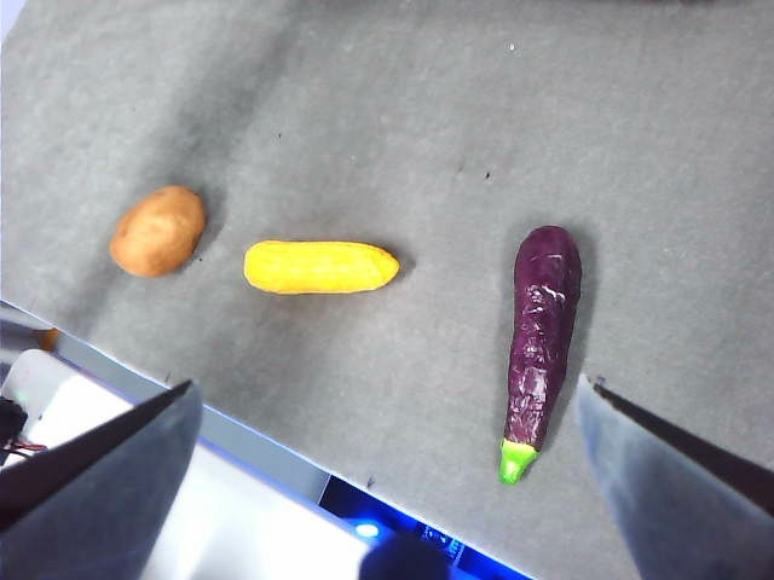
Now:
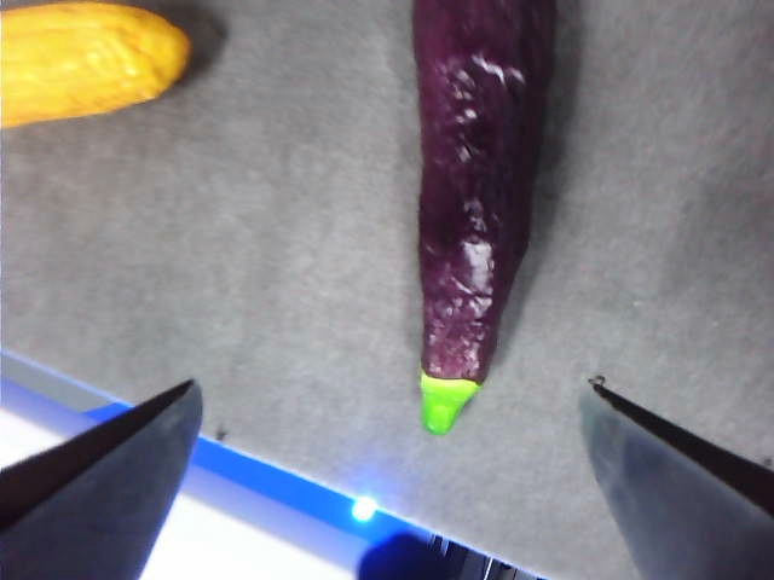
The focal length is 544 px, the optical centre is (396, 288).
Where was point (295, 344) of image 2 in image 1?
[426, 429]
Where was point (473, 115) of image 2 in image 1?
[541, 309]
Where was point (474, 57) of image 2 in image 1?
[543, 286]
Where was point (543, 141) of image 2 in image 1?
[575, 331]
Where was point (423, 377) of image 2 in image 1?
[504, 442]
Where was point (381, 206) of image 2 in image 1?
[486, 354]
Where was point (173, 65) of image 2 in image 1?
[390, 275]
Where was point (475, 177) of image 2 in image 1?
[540, 337]
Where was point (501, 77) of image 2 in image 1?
[554, 296]
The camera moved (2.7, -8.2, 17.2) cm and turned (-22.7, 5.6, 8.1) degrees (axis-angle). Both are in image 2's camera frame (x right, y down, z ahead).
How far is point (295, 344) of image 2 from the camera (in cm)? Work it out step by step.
In image 1: (426, 429)
Lens distortion: small
With the camera's turn undone = (426, 429) rotated by (22.7, -5.6, -8.1) degrees = (376, 209)
Disparity in y = 209 - 344 = -135 px
Pixels from centre = 209 - 288 = -79 px
Depth = (focal length * move down - pixels from centre * move ahead) / disparity = (544 * (-8.2) - (-79) * 17.2) / (-135) = (-4460.8 - (-1358.8)) / (-135) = -3102 / (-135) = 23.0 cm
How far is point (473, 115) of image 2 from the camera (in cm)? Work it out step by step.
In image 1: (541, 309)
Lens distortion: small
With the camera's turn undone = (541, 309) rotated by (22.7, -5.6, -8.1) degrees = (479, 69)
Disparity in y = 69 - 115 = -46 px
Pixels from centre = 69 - 288 = -219 px
Depth = (focal length * move down - pixels from centre * move ahead) / disparity = (544 * (-8.2) - (-219) * 17.2) / (-46) = (-4460.8 - (-3766.8)) / (-46) = -694 / (-46) = 15.1 cm
